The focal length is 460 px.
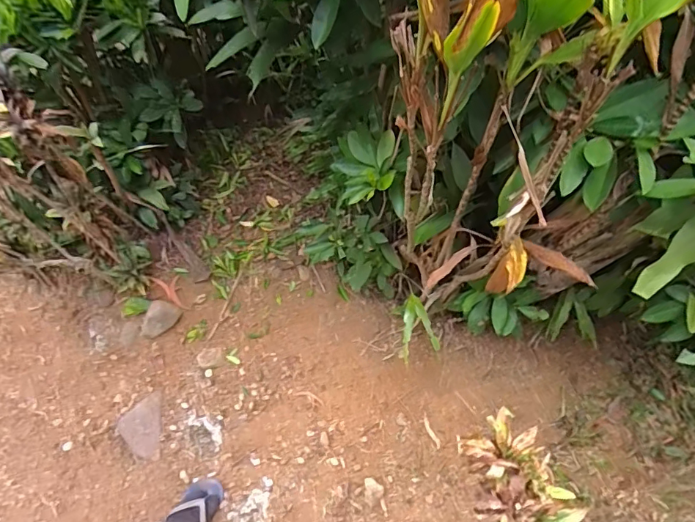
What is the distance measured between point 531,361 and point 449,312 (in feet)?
0.923

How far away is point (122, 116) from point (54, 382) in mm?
811

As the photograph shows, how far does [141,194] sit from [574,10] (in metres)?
1.207

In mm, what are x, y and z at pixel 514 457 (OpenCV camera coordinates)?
(261, 307, 725)

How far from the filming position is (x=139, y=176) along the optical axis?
53.57 inches

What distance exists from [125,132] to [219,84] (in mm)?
470

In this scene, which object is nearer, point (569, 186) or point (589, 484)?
point (569, 186)

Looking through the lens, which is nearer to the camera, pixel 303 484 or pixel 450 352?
pixel 303 484

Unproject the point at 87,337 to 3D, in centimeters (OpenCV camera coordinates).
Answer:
(-80.3, 23.7, 143.2)

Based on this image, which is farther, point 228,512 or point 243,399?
point 243,399

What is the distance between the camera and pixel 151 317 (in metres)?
1.442

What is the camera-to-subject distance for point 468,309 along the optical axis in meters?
1.230

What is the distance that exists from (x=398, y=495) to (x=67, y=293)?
1.193 metres

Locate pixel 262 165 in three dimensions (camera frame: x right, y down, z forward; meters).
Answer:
(-0.316, -0.357, 1.730)

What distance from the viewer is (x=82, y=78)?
1303 millimetres

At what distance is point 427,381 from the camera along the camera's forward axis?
1374 mm

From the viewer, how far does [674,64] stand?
2.130ft

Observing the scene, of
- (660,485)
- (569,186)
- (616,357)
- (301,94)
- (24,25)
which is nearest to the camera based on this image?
(569,186)

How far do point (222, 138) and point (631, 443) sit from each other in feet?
5.426

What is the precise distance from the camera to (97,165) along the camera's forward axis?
4.002ft

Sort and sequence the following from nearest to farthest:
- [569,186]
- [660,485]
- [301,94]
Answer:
1. [569,186]
2. [660,485]
3. [301,94]

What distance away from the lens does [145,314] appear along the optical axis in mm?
1441

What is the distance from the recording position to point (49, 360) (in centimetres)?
141.4
